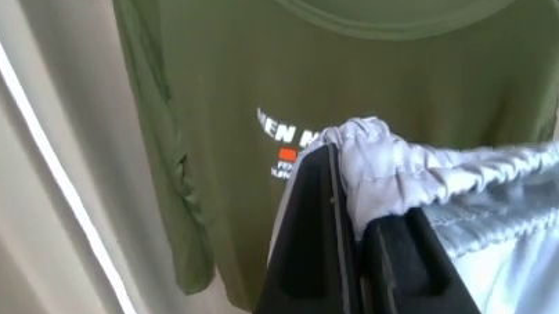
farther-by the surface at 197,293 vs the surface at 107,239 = 7.1 inches
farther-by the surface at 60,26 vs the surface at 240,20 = 3.5 inches
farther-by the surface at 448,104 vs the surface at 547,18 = 2.2 inches
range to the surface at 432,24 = 12.1 inches
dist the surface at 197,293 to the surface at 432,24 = 26.0 inches
